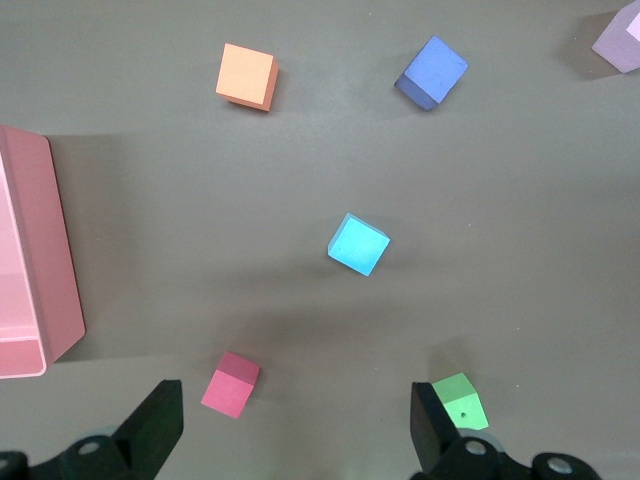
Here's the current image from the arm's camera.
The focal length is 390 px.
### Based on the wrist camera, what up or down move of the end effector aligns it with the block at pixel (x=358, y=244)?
up by 3.1 centimeters

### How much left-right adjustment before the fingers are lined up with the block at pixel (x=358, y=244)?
right by 5.6 centimeters

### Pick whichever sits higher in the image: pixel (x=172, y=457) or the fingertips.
the fingertips

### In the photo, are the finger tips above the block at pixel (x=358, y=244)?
no

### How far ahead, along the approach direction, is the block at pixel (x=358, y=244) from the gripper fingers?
35.0 centimeters

